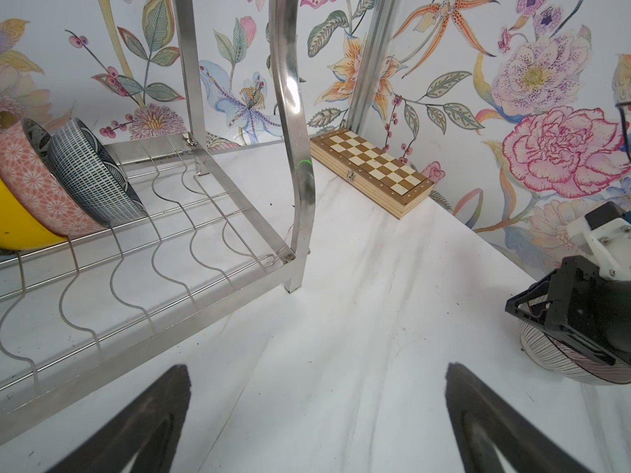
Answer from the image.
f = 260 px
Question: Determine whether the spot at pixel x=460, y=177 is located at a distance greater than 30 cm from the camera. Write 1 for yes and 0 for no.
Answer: 1

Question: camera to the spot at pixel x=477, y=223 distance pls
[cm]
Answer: The spot at pixel x=477, y=223 sits about 55.2 cm away.

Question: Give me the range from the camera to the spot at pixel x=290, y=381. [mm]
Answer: 269 mm or so.

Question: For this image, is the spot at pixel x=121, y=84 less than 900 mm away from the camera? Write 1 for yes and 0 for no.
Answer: 1

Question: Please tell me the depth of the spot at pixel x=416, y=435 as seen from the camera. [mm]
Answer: It's 257 mm away.

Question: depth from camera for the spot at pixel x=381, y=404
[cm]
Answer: It's about 26.9 cm away.

